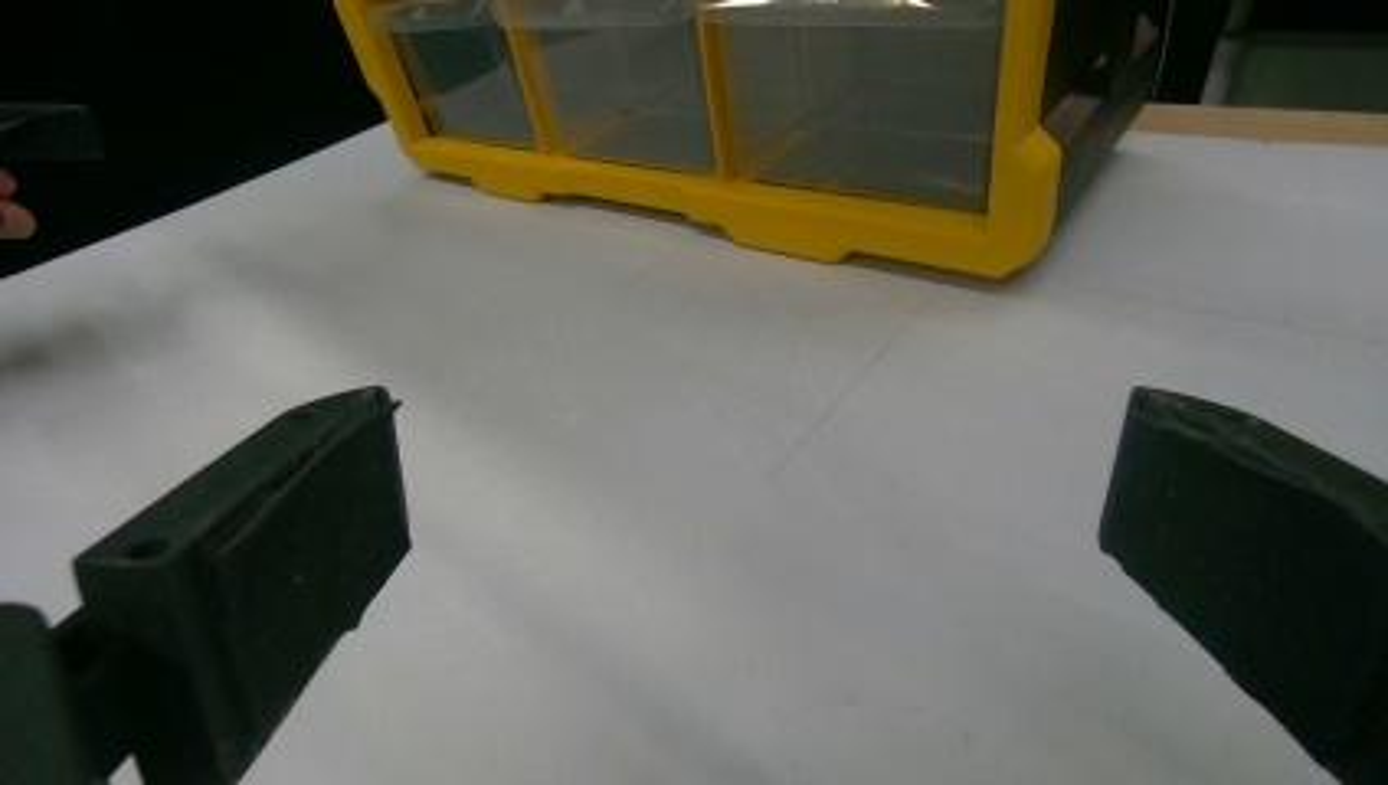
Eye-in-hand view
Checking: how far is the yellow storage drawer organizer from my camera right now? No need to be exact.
About 24 centimeters

